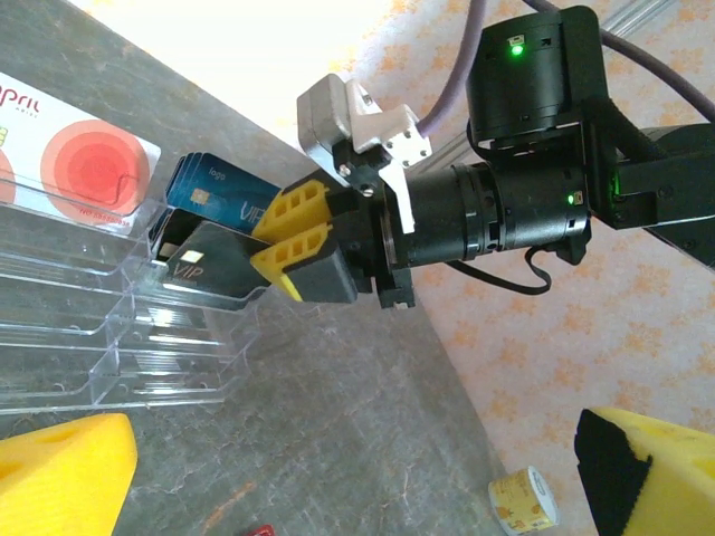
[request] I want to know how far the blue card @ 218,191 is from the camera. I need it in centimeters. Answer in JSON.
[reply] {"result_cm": 27.8}
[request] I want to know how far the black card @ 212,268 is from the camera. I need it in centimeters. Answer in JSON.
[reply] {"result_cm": 28.0}
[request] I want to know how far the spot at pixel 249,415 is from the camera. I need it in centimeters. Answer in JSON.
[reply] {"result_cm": 34.3}
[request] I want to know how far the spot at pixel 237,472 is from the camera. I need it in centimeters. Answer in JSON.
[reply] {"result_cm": 30.5}
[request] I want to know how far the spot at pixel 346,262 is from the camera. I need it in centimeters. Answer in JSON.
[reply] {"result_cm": 25.7}
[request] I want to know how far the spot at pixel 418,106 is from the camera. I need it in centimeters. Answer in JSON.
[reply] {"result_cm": 79.9}
